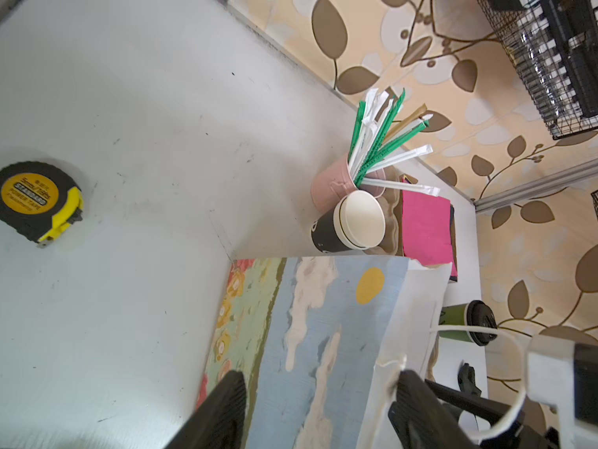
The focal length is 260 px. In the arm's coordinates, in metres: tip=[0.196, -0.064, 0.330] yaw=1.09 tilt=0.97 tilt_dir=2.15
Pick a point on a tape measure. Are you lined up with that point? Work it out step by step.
Tape measure: at (31, 195)
Where the gripper would land if it went straight down: (175, 351)
Offset right in the image ≈ -0.162 m
Offset up in the image ≈ 0.147 m
Image right, in the arm's axes = (cos(yaw), sin(yaw)) = (cos(1.09), sin(1.09)) = (0.462, 0.887)
Image up, in the arm's axes = (-sin(yaw), cos(yaw)) = (-0.887, 0.462)
Move = offset right × image right + offset up × image up = -0.162 × (0.462, 0.887) + 0.147 × (-0.887, 0.462) = (-0.205, -0.076) m
Target = tip + move = (0.196, -0.064) + (-0.205, -0.076) = (-0.009, -0.140) m
Distance to move = √((-0.205)² + (-0.076)²) = 0.219 m
Lined up (within 0.02 m)? 0.219 ≥ 0.02, so no
